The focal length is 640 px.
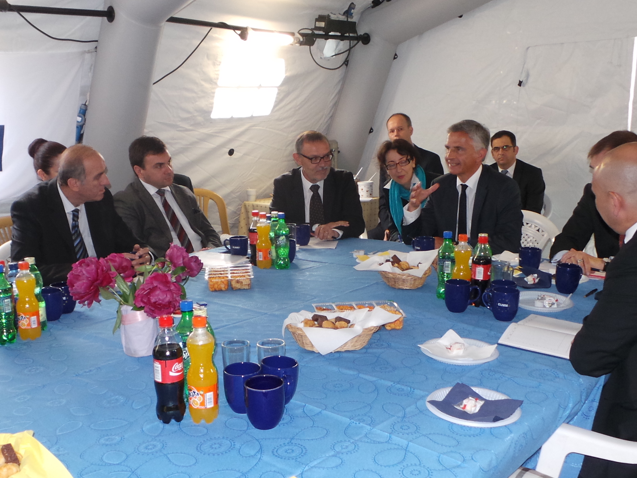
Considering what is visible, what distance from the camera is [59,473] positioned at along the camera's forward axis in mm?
1264

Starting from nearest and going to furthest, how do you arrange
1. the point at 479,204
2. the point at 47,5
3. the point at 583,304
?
the point at 583,304 → the point at 479,204 → the point at 47,5

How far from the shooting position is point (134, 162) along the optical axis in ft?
13.6

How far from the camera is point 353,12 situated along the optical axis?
738 centimetres

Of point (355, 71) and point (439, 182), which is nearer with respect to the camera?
point (439, 182)

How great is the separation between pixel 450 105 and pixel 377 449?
6507 mm

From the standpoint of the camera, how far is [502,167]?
5.83 meters

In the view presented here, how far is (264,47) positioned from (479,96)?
7.99 ft

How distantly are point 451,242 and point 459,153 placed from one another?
1386 mm

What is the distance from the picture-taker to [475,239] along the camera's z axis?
154 inches

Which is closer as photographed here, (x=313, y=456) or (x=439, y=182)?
(x=313, y=456)

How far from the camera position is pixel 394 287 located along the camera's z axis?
286 centimetres

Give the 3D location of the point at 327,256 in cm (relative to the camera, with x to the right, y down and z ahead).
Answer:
(5, 10, 351)

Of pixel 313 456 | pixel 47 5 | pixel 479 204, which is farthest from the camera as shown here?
pixel 47 5

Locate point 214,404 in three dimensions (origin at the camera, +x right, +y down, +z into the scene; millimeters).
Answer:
(-257, 406, 1527)

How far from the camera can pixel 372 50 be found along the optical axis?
7.63 meters

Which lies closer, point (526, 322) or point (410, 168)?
point (526, 322)

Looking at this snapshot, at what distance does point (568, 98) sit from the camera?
21.9 feet

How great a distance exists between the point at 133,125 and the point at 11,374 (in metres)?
3.92

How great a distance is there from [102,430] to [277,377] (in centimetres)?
44

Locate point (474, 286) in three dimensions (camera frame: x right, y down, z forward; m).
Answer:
(0.61, 0.19, 2.53)

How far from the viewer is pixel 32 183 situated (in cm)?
536

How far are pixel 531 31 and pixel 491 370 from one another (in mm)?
5788
